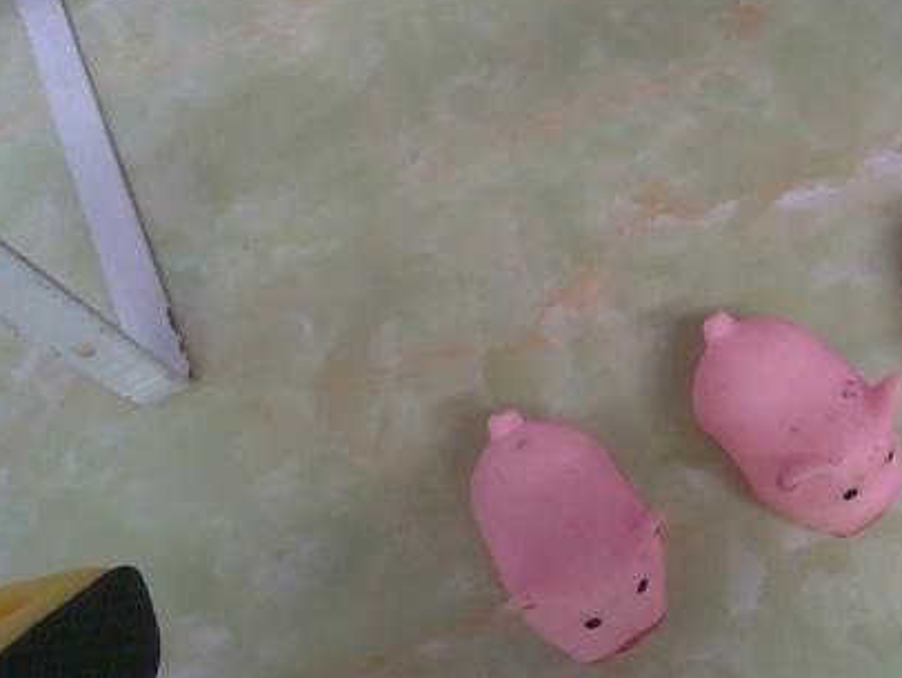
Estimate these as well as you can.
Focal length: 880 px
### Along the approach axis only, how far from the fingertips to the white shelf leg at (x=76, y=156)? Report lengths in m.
Approx. 0.144 meters.

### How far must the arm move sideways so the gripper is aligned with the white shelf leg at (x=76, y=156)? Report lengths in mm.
Close to 131 millimeters left.

